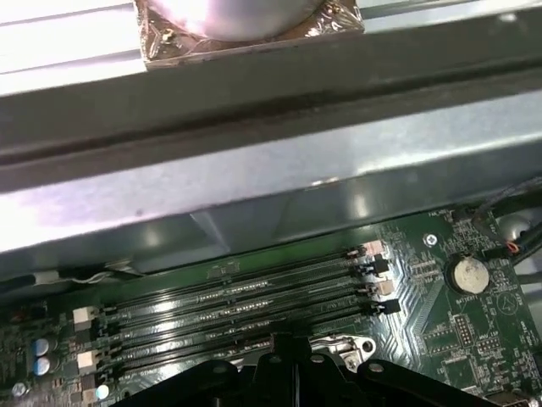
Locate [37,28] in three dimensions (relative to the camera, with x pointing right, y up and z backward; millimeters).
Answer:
(-169, 129, -239)

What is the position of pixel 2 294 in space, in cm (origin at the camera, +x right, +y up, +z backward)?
(-10.5, -3.4, -13.0)

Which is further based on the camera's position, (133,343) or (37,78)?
(37,78)

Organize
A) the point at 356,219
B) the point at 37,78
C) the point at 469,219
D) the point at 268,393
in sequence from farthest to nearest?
the point at 37,78
the point at 469,219
the point at 356,219
the point at 268,393

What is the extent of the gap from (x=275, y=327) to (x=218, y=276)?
41 mm

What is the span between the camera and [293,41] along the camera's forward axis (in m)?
0.240

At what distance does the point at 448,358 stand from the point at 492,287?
49 mm

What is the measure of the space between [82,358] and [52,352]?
0.028 meters

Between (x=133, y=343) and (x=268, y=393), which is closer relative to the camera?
(x=268, y=393)

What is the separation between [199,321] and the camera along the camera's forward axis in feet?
0.585

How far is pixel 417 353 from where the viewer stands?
0.593 ft

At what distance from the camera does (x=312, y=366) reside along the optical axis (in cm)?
10.6

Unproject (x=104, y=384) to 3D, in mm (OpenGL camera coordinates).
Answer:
(-82, -87, -164)

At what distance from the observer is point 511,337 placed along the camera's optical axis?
0.607 feet

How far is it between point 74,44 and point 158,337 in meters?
0.212

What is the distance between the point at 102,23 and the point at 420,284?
280mm

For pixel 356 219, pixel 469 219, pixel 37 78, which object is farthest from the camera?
pixel 37 78

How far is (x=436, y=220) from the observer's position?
19.7 cm

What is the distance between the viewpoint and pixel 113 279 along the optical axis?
7.01 inches

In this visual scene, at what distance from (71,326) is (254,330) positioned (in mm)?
97

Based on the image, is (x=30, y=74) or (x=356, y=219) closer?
(x=356, y=219)

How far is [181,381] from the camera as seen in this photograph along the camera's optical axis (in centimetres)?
9.6

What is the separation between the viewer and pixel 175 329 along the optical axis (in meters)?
0.177
